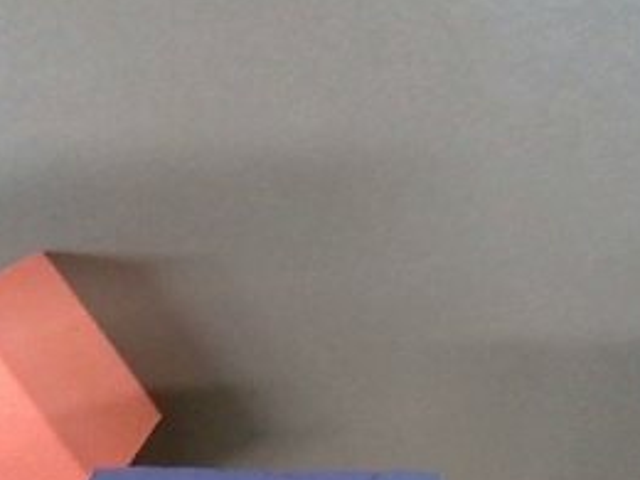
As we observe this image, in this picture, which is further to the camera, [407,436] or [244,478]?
[407,436]

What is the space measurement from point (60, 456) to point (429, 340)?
10.7 centimetres

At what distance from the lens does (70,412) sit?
0.242m

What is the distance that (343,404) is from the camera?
280 mm

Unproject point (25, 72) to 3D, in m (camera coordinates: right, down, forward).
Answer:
(-0.084, -0.048, 0.273)

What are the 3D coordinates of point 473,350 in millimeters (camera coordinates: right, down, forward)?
(44, 32, 274)

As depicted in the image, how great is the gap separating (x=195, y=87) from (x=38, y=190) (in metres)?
0.056

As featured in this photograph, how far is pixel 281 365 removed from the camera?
28.0 cm

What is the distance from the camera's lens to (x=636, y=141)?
0.852 ft

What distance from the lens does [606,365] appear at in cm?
27.1

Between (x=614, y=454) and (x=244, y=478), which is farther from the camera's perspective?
(x=614, y=454)

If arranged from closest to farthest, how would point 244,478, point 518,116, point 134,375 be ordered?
point 244,478 < point 518,116 < point 134,375

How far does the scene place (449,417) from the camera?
0.911 feet

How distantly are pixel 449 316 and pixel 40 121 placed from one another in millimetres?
130

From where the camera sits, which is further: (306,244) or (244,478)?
(306,244)

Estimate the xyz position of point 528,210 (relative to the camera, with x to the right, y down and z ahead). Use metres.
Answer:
(0.058, -0.008, 0.266)

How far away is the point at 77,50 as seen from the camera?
0.270 m

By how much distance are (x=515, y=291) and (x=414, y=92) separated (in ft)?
0.206

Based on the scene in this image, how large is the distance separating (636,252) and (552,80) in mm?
53

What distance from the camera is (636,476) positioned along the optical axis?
275mm

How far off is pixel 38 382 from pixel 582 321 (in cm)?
14.8

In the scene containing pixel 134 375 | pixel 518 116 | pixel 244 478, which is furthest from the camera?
pixel 134 375

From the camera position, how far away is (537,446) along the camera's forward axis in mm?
277
